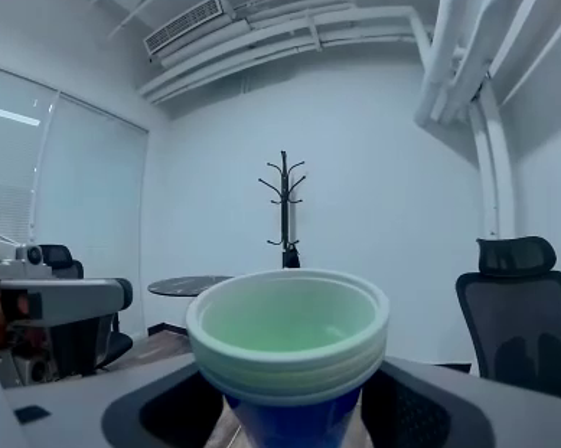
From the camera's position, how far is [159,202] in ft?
8.202

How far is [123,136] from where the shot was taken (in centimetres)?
211.4

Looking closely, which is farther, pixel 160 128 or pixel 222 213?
pixel 160 128

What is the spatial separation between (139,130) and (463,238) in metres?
3.394

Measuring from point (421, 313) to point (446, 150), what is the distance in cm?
124.4

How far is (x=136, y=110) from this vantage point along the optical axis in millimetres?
2207

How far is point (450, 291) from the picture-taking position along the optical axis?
1.267 m

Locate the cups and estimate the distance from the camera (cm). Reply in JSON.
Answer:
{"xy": [287, 362], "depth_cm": 4.6}

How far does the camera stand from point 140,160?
2.339 m

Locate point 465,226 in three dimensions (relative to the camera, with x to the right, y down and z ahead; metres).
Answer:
(1.311, -0.013, 1.253)

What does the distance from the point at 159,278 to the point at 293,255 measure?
1.774 meters

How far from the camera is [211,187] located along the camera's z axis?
84.40 inches

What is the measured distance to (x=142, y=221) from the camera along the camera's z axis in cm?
227.9

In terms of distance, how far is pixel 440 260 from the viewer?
1.324 meters

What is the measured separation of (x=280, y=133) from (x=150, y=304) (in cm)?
238.0

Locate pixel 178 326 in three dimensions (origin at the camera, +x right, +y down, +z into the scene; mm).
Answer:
(-1243, 1193, 2293)

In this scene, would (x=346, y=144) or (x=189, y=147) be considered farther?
(x=189, y=147)
